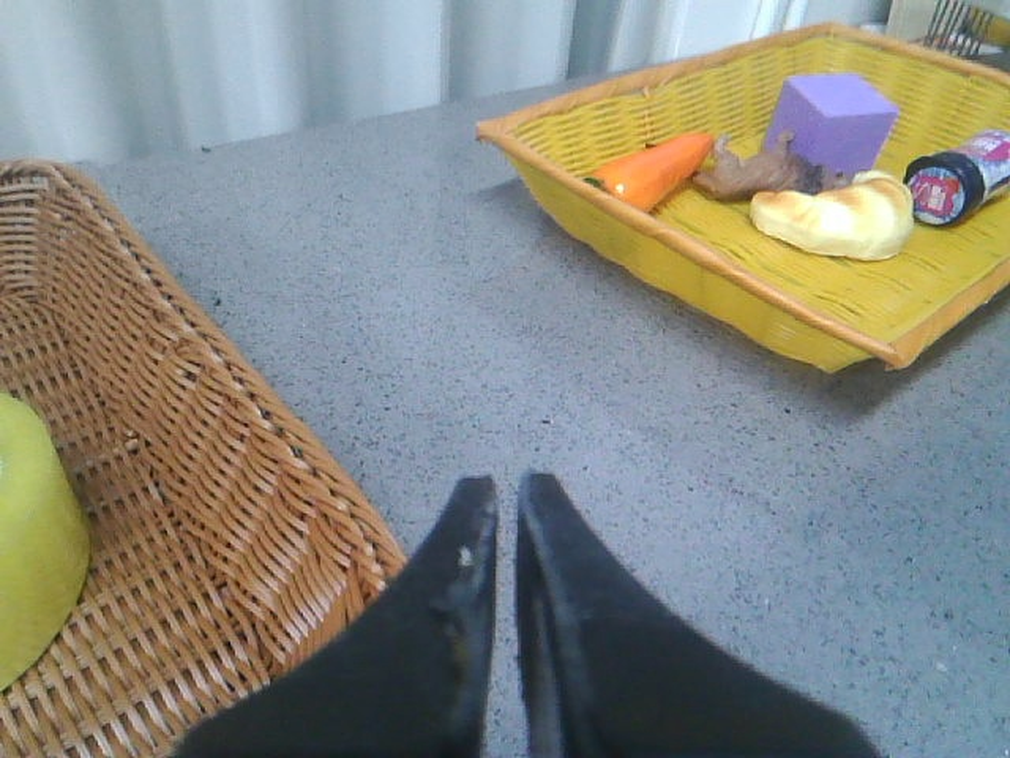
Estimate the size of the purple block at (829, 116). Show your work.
Actual size ≈ 8.1 cm
Edge pixels: (778, 101), (888, 135)
Size in the image = sqrt((888 - 778)^2 + (135 - 101)^2) = 115 px
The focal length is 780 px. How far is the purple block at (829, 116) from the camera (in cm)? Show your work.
Depth = focal length * actual size / size in the image = 780 * 8.1 / 115 = 54.9 cm
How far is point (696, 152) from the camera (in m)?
0.53
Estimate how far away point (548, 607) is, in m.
0.08
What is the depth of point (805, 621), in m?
0.30
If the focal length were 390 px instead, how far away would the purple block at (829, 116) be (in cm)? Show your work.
Depth = focal length * actual size / size in the image = 390 * 8.1 / 115 = 27.5 cm
